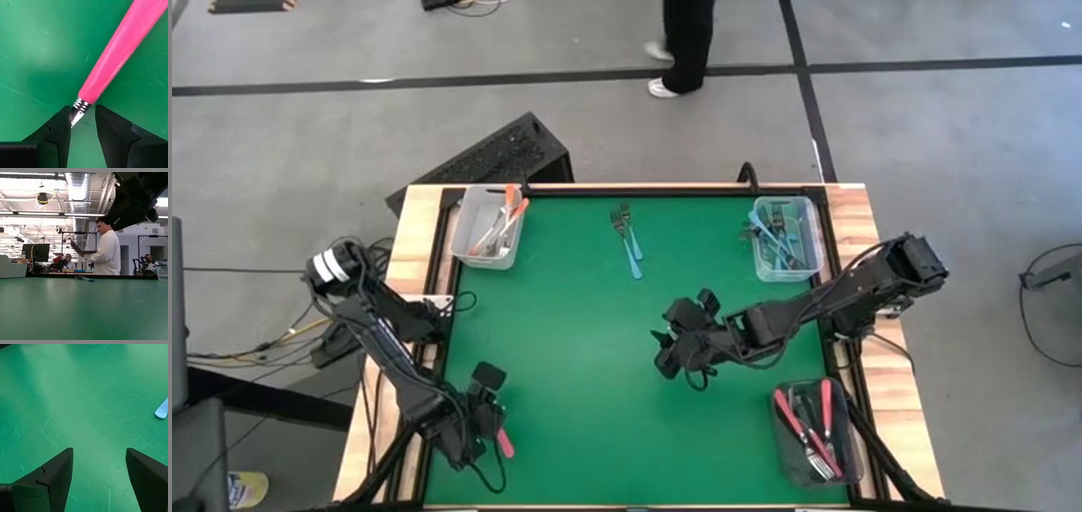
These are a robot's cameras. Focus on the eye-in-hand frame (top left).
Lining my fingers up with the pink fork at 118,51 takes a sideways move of 0.020 m right.
